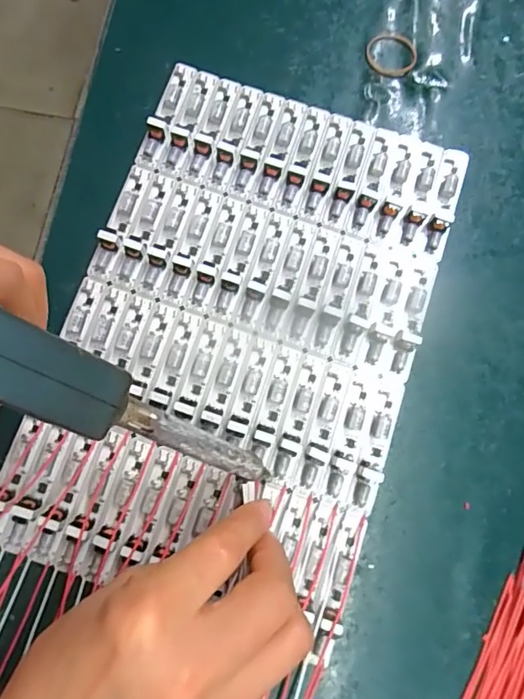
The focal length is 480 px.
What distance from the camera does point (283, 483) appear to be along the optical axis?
26.7 cm

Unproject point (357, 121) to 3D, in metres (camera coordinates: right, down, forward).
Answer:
(0.060, -0.143, 0.292)

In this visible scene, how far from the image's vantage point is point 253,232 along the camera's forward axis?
0.282 meters

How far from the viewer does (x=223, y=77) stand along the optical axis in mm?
295

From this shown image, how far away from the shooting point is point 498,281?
0.285 metres

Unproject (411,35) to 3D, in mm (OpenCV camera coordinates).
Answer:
(98, -206, 303)

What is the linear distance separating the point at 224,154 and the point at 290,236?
0.063 m

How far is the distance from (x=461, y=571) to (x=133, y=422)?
7.70 inches

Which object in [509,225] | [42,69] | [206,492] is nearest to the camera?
[206,492]

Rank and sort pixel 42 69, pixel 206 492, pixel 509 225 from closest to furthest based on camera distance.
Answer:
pixel 206 492 < pixel 509 225 < pixel 42 69

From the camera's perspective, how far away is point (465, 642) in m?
0.262

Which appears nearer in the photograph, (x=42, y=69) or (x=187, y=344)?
(x=187, y=344)

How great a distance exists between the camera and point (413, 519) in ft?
0.886

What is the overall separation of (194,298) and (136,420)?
0.336 feet

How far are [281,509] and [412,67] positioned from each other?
0.919 feet

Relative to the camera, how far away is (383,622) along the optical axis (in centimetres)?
26.2

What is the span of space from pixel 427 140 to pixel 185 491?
0.826 feet

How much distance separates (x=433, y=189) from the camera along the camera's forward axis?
0.936 ft

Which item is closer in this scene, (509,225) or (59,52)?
(509,225)

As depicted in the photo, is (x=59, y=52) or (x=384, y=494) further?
(x=59, y=52)

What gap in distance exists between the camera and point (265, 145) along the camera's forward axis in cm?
28.5

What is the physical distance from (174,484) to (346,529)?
9.5 cm

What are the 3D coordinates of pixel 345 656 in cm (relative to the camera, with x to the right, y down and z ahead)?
(4.2, 15.5, 26.0)
